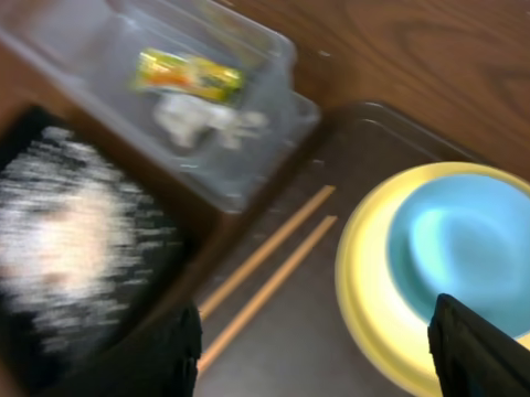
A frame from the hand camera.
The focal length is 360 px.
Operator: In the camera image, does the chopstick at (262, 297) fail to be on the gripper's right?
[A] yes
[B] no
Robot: A
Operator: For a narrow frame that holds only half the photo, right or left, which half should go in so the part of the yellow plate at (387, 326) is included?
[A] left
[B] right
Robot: B
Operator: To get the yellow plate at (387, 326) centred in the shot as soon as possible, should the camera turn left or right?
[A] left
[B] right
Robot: B
